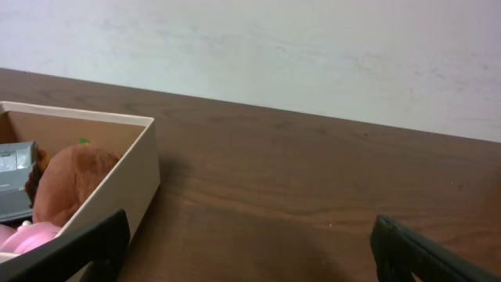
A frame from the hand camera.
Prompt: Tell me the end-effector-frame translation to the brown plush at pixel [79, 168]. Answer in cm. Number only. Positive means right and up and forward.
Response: -15.3, -4.7, 12.4

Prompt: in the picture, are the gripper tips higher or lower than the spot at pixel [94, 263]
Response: higher

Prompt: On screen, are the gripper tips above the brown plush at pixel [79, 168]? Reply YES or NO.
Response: NO

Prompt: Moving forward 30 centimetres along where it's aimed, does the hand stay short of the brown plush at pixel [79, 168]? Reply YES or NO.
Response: NO

